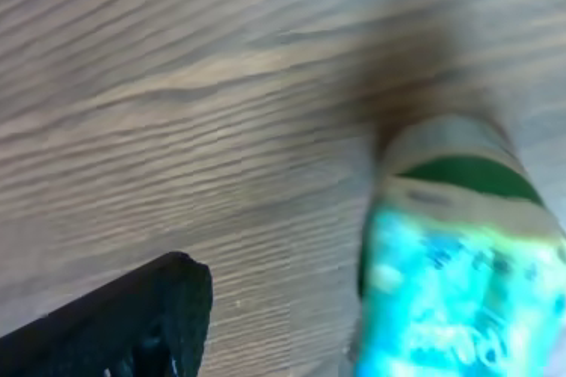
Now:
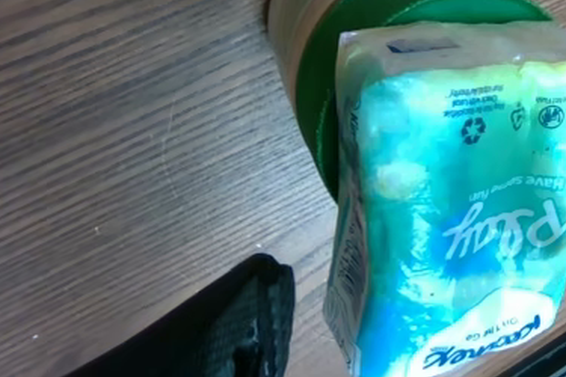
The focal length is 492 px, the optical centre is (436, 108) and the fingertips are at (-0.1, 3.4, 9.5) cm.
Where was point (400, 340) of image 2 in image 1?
out of view
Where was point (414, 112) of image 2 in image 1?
[401, 236]
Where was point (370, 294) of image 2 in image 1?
[357, 361]
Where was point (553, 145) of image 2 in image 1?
[499, 288]
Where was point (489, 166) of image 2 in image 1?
[451, 289]
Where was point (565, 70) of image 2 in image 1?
[518, 238]
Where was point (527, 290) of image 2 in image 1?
out of view
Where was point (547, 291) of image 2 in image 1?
out of view
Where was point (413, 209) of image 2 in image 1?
[393, 302]
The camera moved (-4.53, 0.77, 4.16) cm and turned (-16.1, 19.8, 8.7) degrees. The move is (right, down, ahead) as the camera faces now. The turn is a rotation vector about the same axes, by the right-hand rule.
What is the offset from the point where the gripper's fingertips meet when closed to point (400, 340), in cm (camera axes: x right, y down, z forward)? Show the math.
Same point in image 1: out of view, so can't triangulate
Depth by eye ~ 9.0 cm
Right of the camera = (x - centre x) * depth / focal length = (400 - 436) * 9.0 / 492 = -0.7 cm
Down from the camera = (y - centre y) * depth / focal length = (340 - 108) * 9.0 / 492 = 4.2 cm
Offset = (right, down, depth) - fingertips = (-0.7, 4.2, 9.0) - (-0.1, 3.4, 9.5) = (-0.6, 0.8, -0.5) cm
Would the fingertips close on that exact spot? yes
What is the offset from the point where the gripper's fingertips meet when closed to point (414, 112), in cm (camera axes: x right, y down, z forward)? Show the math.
Same point in image 1: (401, 236)
Lens distortion: small
With the camera's turn undone = (401, 236) rotated by (16.1, -19.8, -8.7) degrees = (233, 116)
Shift in x = 233 - 414 = -181 px
Pixels from centre = 233 - 436 = -203 px
Depth = (focal length * move right - pixels from centre * move ahead) / shift = (492 * (-4.53) - (-203) * 4.16) / (-181) = (-2228.76 - (-844.48)) / (-181) = -1384.28 / (-181) = 7.6 cm
Right of the camera = (x - centre x) * depth / focal length = (414 - 436) * 7.6 / 492 = -0.3 cm
Down from the camera = (y - centre y) * depth / focal length = (112 - 108) * 7.6 / 492 = 0.1 cm
Offset = (right, down, depth) - fingertips = (-0.3, 0.1, 7.6) - (-0.1, 3.4, 9.5) = (-0.2, -3.3, -1.9) cm
Would the fingertips close on that exact spot? no
